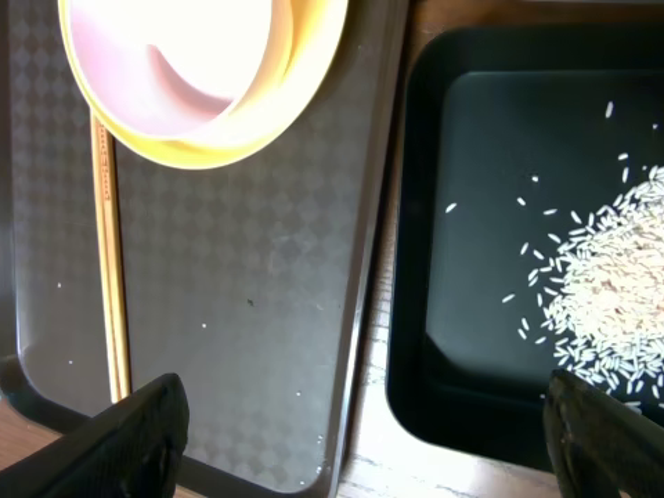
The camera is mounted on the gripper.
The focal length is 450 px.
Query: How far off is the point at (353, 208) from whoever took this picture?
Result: 247 mm
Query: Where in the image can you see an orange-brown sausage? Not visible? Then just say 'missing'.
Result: missing
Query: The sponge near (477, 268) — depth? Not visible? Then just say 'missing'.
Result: missing
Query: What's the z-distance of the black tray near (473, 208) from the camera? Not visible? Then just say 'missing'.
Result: 223 mm
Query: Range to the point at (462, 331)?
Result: 236 mm
